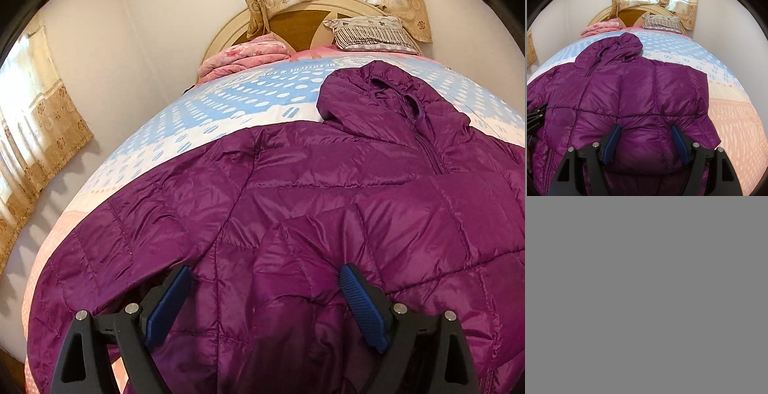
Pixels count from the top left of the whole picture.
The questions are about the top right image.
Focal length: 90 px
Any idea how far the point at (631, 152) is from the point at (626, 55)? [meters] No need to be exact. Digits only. 0.21
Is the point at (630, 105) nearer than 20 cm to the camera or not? yes
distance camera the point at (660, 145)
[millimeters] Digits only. 90
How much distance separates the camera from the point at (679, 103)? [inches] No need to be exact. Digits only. 4
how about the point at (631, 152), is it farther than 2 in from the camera yes
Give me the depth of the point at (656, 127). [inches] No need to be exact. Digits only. 4
